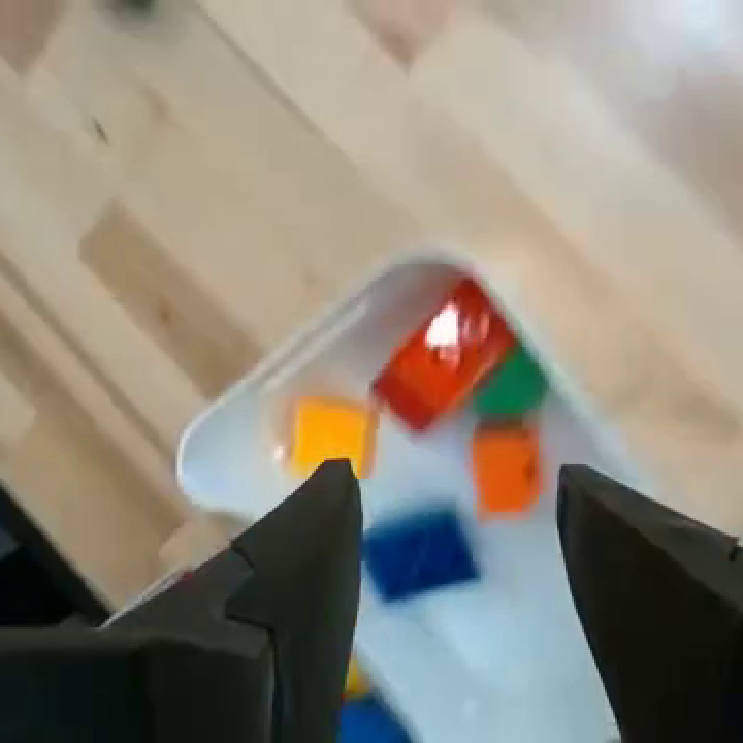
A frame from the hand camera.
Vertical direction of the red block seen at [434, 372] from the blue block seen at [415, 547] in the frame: up
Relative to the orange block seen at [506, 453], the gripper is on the left.
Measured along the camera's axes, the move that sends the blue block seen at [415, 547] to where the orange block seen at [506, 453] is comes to 3.5 centimetres to the right, 4.4 centimetres up and 2.8 centimetres back.
